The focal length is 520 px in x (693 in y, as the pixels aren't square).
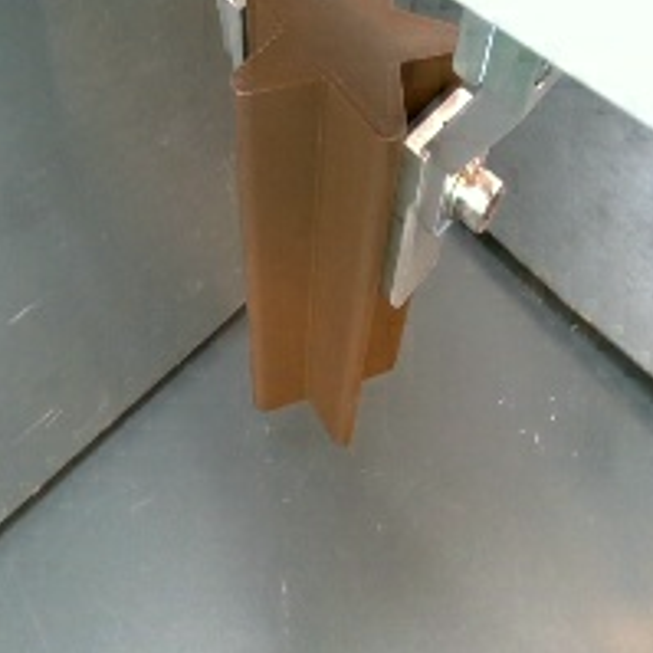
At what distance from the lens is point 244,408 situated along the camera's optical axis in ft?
0.78

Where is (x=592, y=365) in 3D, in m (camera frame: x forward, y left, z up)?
(0.263, -0.132, -0.015)

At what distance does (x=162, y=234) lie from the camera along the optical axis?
0.746 feet

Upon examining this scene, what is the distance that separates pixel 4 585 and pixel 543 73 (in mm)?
227

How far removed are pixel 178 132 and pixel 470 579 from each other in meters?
0.19

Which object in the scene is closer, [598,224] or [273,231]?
[273,231]

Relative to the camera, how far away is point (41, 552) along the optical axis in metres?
0.20

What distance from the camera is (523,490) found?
0.23 metres

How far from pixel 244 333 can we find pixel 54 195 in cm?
9.9

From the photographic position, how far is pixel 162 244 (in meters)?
0.23

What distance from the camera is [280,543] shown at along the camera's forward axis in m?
0.21

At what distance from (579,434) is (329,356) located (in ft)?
0.47

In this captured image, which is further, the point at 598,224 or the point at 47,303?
the point at 598,224

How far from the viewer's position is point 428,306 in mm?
271

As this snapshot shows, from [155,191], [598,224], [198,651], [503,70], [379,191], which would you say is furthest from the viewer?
[598,224]

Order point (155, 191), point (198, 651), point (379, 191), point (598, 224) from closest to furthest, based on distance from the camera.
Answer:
point (379, 191), point (198, 651), point (155, 191), point (598, 224)

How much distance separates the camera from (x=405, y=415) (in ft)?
0.80

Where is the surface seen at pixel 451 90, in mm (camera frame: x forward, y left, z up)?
(122, -30, 42)

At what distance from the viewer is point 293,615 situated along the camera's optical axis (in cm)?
20.3

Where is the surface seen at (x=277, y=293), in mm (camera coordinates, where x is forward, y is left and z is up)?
(160, 15, 8)

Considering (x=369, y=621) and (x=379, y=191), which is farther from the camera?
(x=369, y=621)

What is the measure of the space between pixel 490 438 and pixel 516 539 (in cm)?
3.5

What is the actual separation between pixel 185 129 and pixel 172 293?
0.186ft
